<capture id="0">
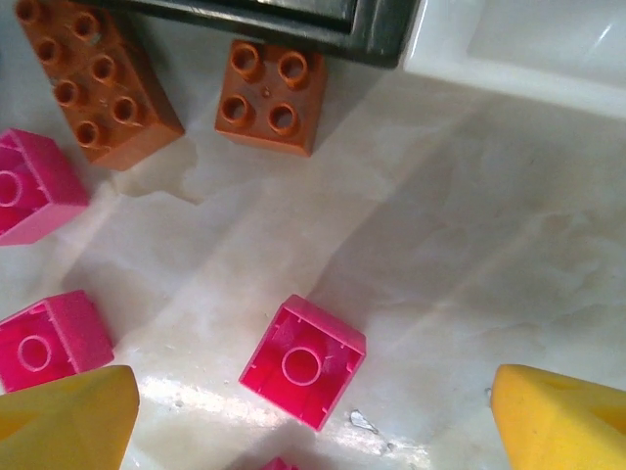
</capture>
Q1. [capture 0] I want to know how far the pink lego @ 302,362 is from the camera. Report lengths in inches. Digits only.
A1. 5.1

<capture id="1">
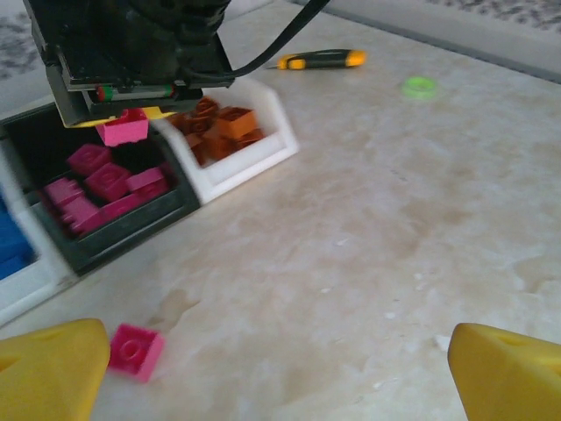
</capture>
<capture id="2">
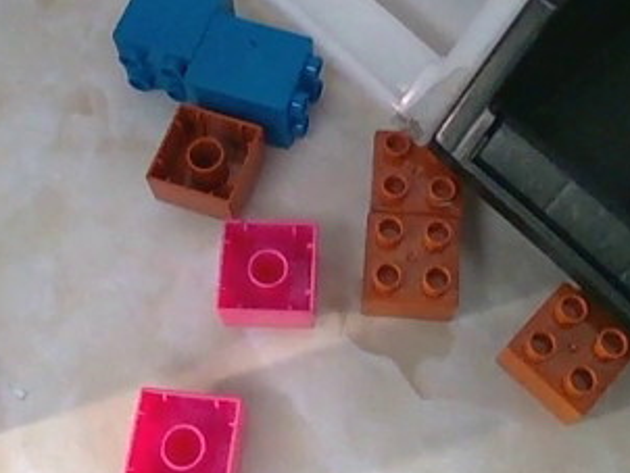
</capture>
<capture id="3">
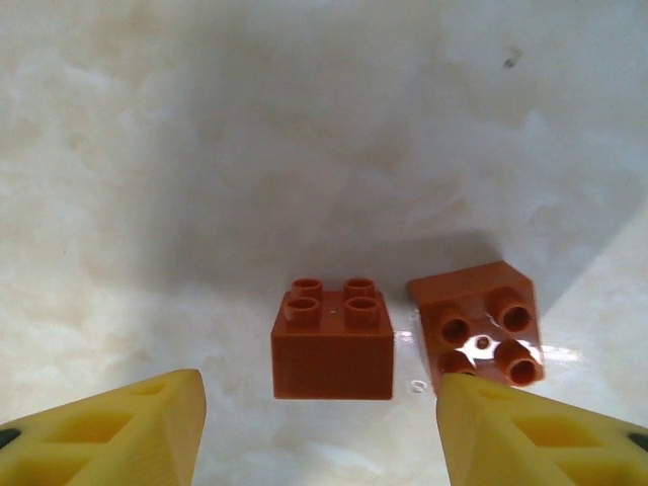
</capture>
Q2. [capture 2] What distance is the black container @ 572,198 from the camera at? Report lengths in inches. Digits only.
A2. 10.1

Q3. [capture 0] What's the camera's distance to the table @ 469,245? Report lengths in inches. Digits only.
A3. 5.5

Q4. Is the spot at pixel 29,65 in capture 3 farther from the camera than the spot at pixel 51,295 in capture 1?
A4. No.

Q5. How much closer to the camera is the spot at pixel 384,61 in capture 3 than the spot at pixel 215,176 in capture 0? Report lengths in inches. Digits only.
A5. 1.5

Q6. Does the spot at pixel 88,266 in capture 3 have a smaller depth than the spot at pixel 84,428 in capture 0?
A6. No.

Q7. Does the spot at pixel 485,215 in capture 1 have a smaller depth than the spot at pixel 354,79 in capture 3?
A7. No.

